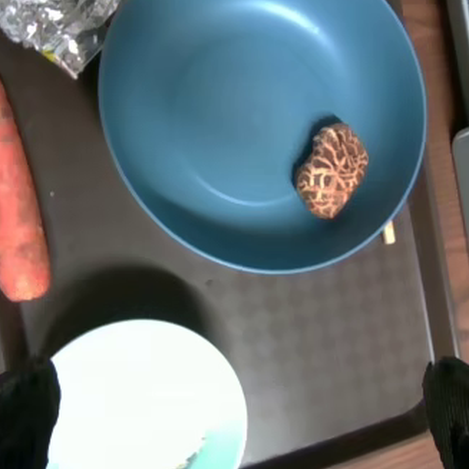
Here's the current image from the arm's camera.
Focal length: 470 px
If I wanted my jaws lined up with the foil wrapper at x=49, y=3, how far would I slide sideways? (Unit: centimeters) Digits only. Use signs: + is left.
11.3
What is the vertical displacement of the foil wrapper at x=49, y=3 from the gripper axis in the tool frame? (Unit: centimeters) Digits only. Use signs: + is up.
6.5
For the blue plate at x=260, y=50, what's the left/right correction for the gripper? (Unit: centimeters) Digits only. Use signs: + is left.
-1.0
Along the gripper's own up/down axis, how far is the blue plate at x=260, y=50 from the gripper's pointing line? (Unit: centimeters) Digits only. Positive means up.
3.4
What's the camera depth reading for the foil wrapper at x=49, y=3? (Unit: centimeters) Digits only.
26.7
